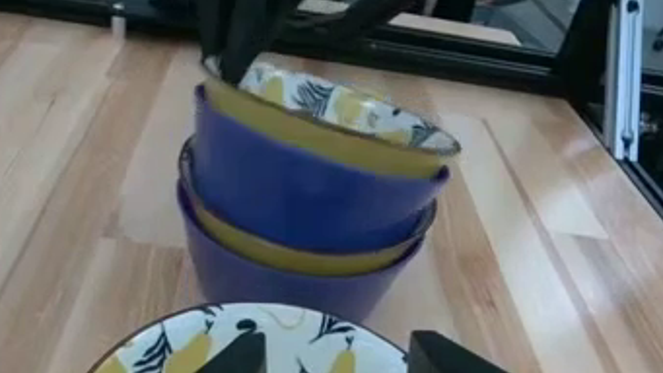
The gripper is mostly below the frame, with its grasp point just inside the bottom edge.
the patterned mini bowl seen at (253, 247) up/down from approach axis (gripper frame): Down 2.3 cm
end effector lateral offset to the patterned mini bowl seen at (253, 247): Left 2.3 cm
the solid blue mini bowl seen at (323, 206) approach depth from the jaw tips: 11.5 cm
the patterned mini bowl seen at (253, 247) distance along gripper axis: 12.7 cm
